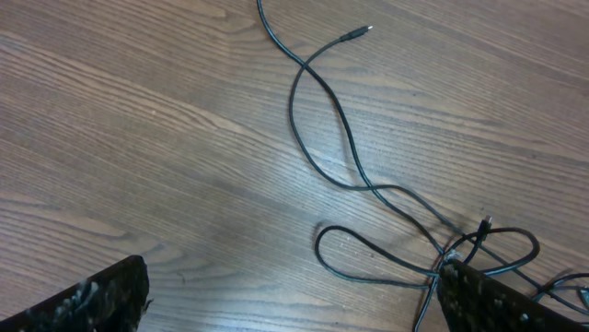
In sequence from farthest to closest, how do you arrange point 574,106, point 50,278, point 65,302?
point 574,106
point 50,278
point 65,302

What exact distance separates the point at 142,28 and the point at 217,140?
6.33 inches

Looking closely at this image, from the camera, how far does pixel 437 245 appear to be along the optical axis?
0.368 metres

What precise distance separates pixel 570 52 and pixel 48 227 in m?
0.685

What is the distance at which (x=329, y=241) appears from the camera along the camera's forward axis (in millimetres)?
357

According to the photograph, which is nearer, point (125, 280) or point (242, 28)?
point (125, 280)

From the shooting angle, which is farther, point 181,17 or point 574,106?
point 574,106

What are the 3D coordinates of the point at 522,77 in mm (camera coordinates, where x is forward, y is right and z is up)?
(390, 299, 117)

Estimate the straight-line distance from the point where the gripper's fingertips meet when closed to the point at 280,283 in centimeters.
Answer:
27.5

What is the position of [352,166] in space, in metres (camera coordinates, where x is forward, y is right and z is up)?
(0.364, 0.070, 0.000)

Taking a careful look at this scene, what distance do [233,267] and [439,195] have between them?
0.266 metres

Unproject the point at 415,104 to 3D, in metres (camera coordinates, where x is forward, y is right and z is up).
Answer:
(0.375, 0.151, 0.078)

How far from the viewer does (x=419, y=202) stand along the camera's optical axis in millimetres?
369

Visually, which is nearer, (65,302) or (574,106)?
(65,302)

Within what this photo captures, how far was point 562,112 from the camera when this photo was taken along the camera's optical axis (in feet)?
1.288

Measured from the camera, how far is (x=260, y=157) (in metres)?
0.355

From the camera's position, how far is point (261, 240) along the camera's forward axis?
350 millimetres

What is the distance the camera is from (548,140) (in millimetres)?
389

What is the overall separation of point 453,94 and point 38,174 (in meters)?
0.504

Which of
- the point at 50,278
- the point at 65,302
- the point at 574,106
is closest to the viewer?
the point at 65,302

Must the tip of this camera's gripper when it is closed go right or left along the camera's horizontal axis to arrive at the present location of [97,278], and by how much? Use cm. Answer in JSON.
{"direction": "left", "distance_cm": 4.8}

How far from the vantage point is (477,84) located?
0.384m

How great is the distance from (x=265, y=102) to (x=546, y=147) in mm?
369

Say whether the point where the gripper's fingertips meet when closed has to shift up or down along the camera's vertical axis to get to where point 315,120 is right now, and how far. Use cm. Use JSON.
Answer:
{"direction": "up", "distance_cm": 9.0}

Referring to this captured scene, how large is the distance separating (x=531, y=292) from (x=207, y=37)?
514 millimetres

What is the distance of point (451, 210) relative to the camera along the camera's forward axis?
1.221 ft

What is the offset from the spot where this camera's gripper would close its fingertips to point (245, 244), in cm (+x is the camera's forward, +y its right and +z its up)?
(25.3, -5.8, -5.7)
